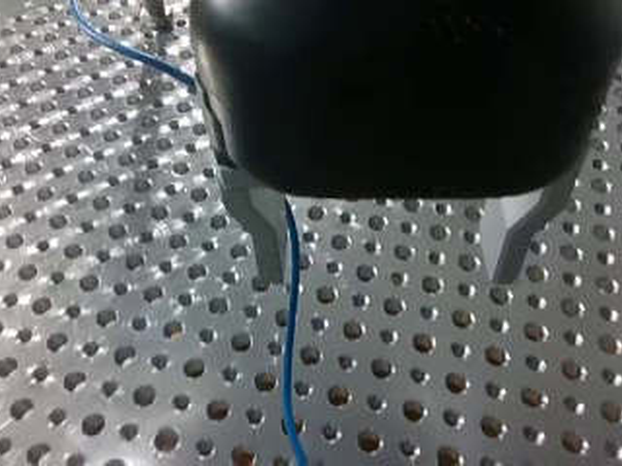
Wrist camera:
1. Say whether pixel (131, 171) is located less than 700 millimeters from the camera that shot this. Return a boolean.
True
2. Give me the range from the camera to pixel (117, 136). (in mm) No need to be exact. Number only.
309
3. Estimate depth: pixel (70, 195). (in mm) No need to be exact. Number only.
285
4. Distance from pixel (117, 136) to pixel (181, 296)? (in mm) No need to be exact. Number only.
106
